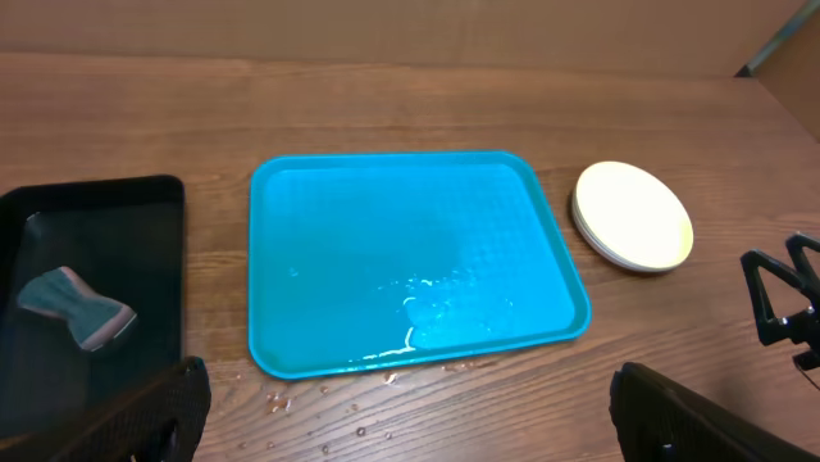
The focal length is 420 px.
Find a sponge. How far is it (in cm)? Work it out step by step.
Position in the image: (58, 295)
Opposite edges: (33, 279), (117, 336)
Size in the image = √((117 − 33)² + (336 − 279)²) = 102 px
Physical size ≈ 10.7 cm
Depth = focal length × physical size / size in the image = 420 × 10.7 / 102 = 44.1 cm
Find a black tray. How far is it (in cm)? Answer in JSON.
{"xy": [98, 226], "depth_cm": 48.8}
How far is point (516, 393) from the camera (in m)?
0.469
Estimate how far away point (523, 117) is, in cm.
73.2
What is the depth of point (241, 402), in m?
0.417
